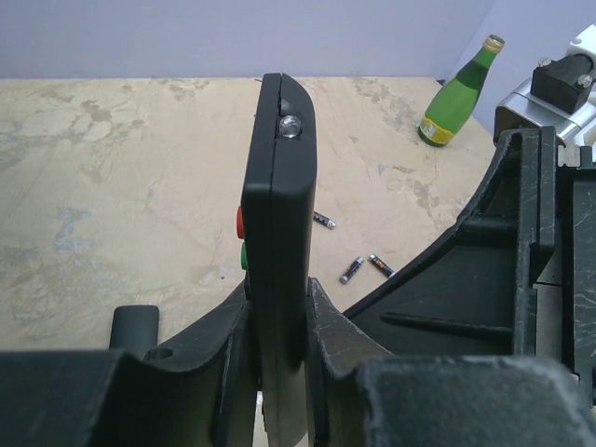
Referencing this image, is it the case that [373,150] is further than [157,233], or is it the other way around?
[373,150]

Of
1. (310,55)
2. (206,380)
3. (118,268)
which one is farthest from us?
(310,55)

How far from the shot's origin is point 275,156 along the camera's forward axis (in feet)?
0.224

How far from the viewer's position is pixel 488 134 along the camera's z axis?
741mm

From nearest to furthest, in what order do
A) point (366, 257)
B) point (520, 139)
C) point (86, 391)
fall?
point (86, 391) < point (520, 139) < point (366, 257)

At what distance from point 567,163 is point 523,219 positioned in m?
0.029

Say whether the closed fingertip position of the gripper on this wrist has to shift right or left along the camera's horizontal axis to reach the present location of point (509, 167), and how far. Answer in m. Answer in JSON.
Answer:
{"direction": "right", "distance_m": 0.087}

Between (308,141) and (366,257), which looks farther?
(366,257)

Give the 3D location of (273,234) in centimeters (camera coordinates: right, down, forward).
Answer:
(-0.6, 0.2, 7.1)

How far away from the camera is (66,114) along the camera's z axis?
461 mm

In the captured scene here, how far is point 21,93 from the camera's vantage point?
0.462 metres

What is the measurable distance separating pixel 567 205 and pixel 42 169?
1.563 feet

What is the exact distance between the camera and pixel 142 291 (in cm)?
34.8

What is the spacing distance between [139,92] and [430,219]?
0.463 meters

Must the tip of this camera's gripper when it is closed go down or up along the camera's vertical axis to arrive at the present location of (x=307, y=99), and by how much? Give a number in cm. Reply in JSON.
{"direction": "up", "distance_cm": 5.4}

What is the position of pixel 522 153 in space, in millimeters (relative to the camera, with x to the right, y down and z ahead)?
(79, -26, 129)

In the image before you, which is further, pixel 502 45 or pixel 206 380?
pixel 502 45

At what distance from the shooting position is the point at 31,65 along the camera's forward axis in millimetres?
476

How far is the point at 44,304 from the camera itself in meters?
0.317

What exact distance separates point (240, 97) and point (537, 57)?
1.881 ft

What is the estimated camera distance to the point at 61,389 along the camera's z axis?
1.22 inches

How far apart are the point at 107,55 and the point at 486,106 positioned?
0.740 m

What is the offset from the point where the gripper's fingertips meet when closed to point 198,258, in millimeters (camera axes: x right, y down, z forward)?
(-104, 10, 239)

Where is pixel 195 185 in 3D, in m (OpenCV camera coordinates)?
(-0.134, -0.050, 0.447)

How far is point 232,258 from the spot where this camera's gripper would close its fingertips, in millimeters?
260

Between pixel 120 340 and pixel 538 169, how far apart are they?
32.0 cm

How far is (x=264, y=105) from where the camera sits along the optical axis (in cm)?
8.0
